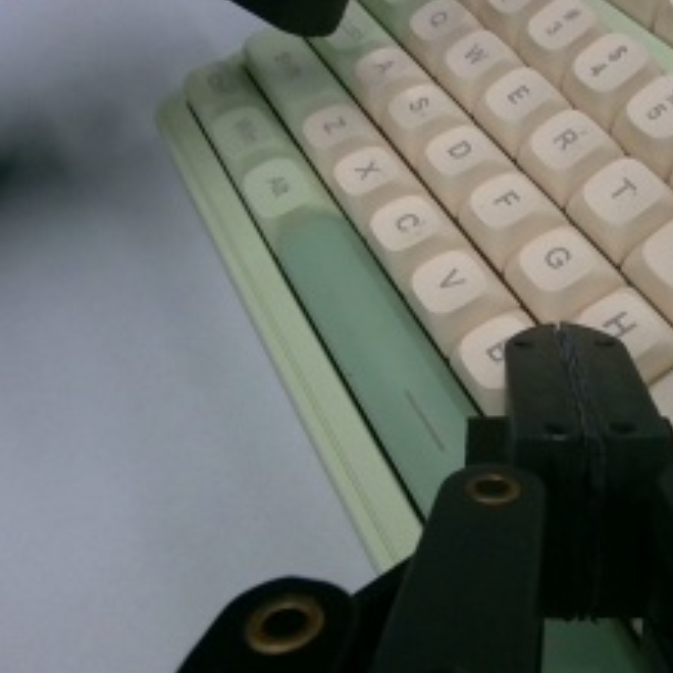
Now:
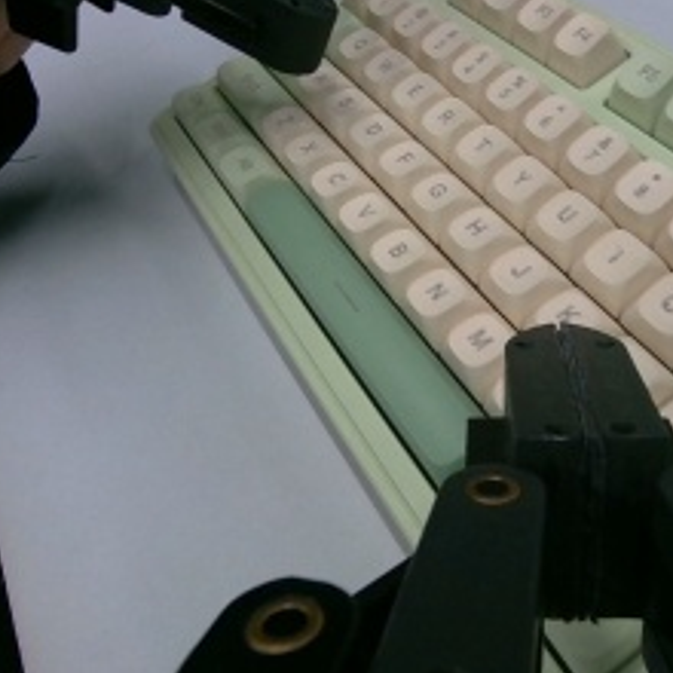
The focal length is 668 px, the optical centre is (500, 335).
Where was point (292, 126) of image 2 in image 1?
[345, 135]
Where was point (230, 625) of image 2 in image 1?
on the gripper
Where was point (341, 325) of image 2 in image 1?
[415, 464]
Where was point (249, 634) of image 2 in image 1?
on the gripper
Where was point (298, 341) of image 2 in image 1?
[350, 471]
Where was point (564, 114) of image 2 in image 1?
out of view
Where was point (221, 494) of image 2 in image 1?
hidden
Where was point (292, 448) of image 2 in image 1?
hidden
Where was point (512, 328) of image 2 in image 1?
out of view
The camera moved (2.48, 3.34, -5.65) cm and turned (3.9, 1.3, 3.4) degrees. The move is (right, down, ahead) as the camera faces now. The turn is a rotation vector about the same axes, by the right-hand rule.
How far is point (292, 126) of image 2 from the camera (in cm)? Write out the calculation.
In image 1: (345, 135)
Lens distortion: small
With the camera's turn undone = (345, 135) rotated by (-3.9, -1.3, -3.4) degrees = (322, 192)
Parallax in y = 192 − 126 = 66 px
Pixels from centre = 192 − 335 = -143 px
Depth = (focal length × move down − pixels from centre × move ahead) / parallax = (668 × 3.34 − (-143) × (-5.65)) / 66 = (2231.12 − 807.95) / 66 = 1423.17 / 66 = 21.6 cm
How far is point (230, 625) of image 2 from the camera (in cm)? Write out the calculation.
In image 1: it moves with the camera, so can't triangulate
Depth ≈ 5.3 cm
